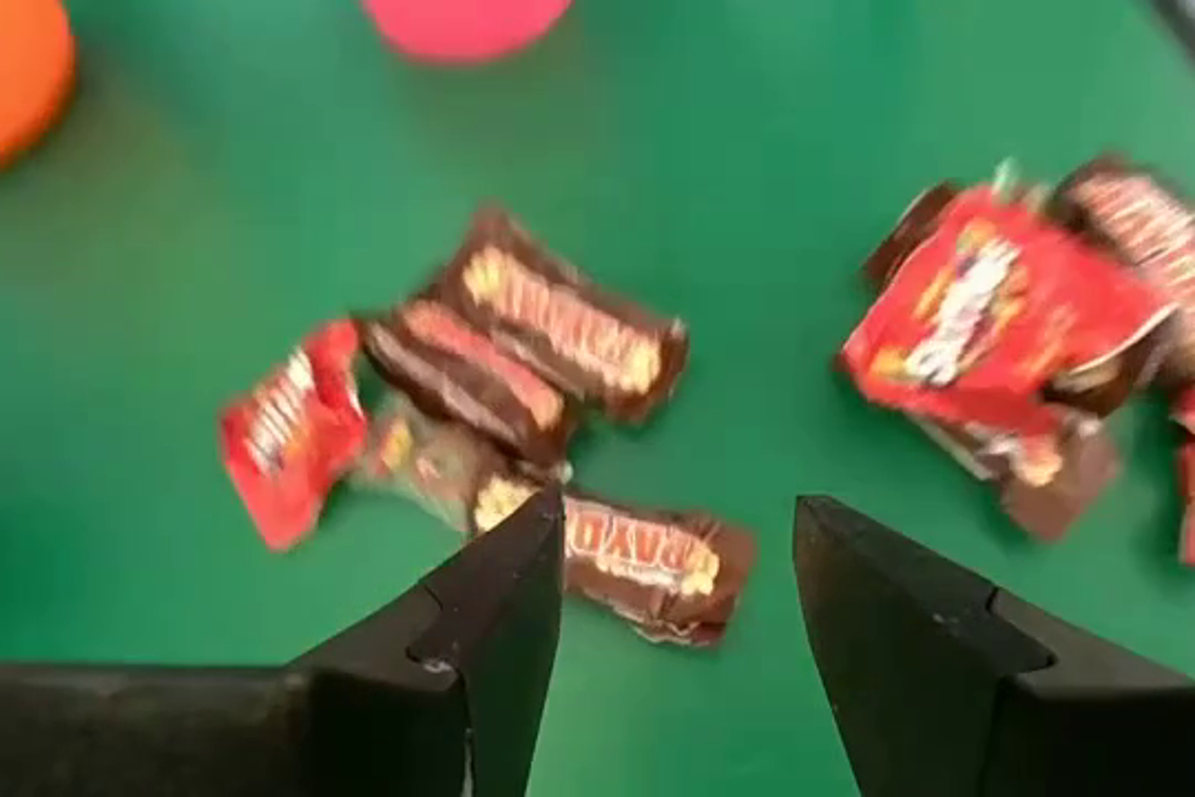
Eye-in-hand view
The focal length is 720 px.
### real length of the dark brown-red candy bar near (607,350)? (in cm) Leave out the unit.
9

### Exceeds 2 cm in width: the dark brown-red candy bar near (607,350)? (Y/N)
Y.

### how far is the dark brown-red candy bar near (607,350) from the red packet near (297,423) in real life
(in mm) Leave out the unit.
113

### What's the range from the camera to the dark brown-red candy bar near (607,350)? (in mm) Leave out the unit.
255

